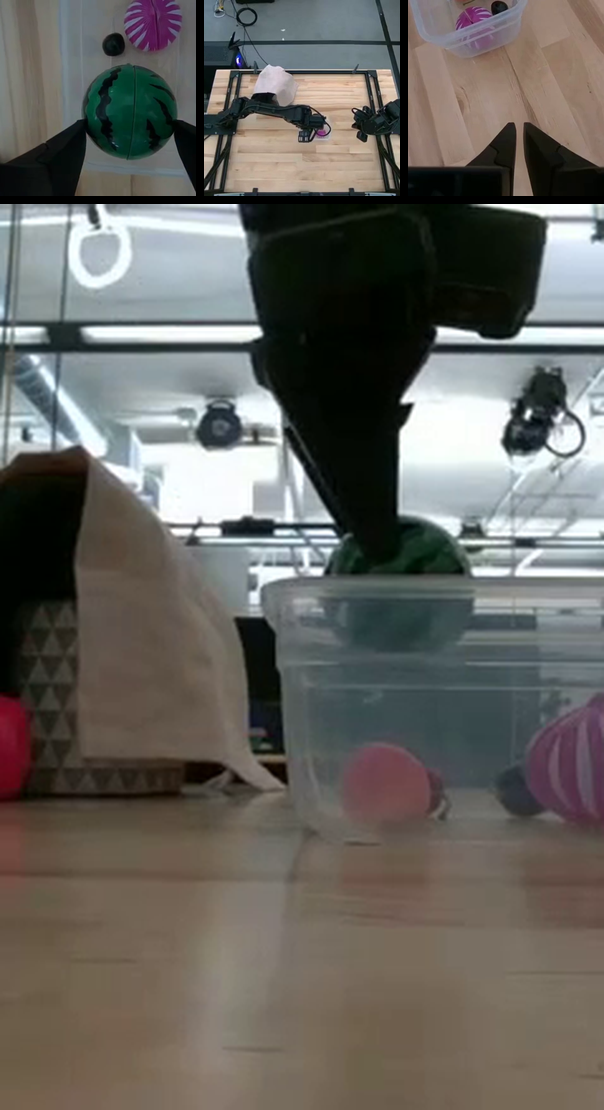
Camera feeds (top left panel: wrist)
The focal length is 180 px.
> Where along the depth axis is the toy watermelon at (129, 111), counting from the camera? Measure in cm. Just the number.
9.1
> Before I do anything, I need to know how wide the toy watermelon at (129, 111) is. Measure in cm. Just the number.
5.1
